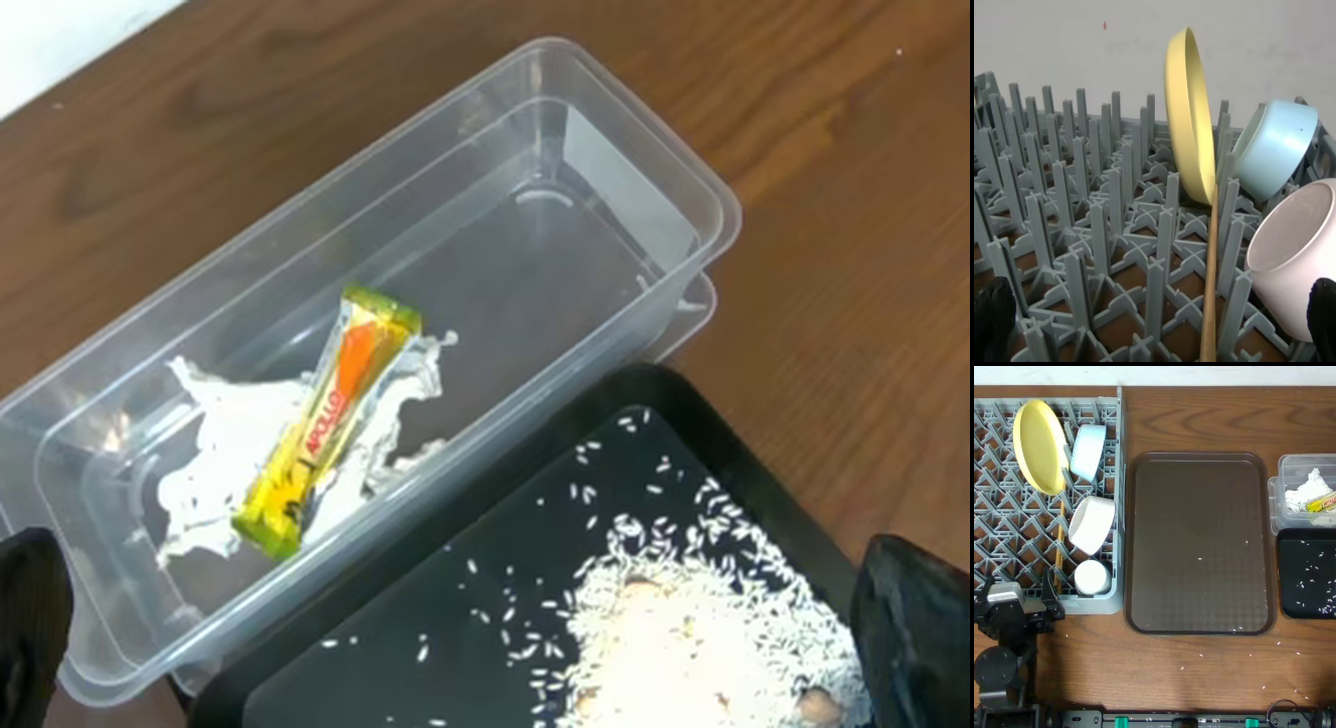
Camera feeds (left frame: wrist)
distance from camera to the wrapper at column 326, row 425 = 15.3in
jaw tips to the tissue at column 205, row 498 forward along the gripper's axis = 9.8in
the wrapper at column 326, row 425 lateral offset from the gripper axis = 2.5in left
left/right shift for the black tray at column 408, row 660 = 0.9in left
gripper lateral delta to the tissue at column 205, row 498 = 4.9in left
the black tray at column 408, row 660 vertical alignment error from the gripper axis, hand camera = 9.0in down
